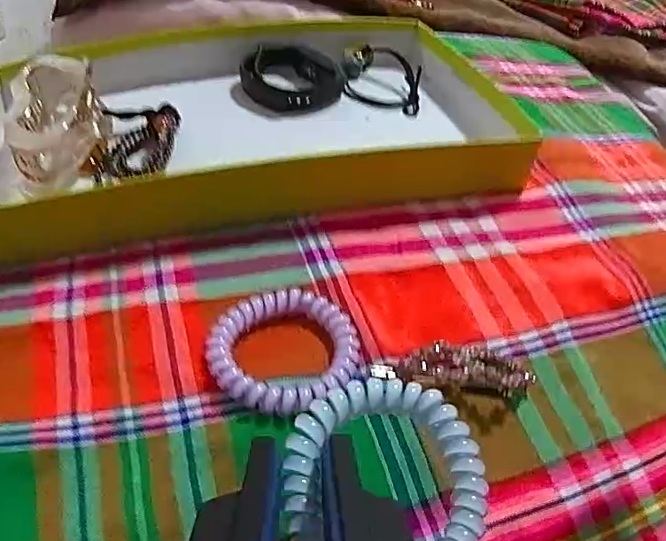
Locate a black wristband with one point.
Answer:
(289, 80)

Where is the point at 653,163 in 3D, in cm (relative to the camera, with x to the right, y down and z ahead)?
(21.8, -7.6, 32.1)

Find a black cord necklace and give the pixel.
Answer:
(386, 88)

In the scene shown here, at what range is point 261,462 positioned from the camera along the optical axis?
106mm

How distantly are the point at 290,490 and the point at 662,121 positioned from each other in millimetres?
621

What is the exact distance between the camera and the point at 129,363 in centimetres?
17.6

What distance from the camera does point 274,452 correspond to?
11.1 centimetres

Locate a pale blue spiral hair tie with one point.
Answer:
(408, 456)

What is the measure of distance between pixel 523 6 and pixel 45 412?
739 millimetres

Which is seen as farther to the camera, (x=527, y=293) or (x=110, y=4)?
(x=110, y=4)

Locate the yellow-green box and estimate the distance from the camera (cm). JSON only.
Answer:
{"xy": [236, 199], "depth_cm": 21.9}

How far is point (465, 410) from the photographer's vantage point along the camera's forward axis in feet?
0.589

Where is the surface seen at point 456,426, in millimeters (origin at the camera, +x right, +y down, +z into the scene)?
(31, 39, 130)

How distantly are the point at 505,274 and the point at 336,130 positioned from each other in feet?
0.399

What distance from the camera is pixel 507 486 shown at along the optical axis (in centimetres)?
16.0

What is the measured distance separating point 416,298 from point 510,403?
0.055 m

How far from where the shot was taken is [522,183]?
27.0 centimetres

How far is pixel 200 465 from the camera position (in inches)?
6.13

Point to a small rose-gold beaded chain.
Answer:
(461, 372)

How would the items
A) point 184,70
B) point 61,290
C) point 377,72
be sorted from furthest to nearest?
1. point 377,72
2. point 184,70
3. point 61,290

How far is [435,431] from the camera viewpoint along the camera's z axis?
5.17 inches

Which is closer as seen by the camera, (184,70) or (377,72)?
(184,70)

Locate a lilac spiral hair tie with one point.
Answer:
[280,350]
